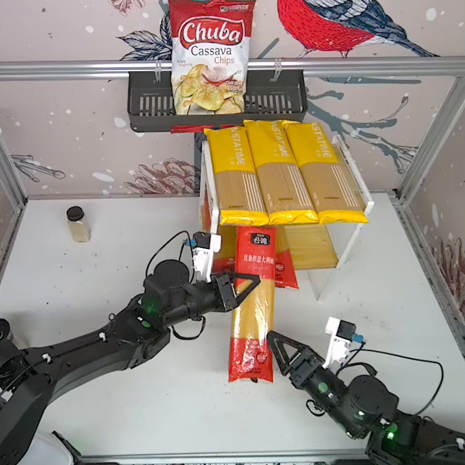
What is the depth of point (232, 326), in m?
0.736
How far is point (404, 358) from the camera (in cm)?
66.7
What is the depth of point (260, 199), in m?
0.745
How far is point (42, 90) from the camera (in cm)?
102.1
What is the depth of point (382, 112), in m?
1.076
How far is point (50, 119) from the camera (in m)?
1.080
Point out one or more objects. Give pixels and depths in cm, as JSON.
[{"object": "small spice jar black lid", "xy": [80, 230], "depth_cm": 108.9}, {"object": "Chuba cassava chips bag", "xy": [203, 85], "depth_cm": 89.0}]
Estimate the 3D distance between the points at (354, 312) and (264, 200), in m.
0.433
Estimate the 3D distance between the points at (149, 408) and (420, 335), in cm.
64.8
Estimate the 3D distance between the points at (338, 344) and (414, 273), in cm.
49.5
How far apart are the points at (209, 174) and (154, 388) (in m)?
0.471
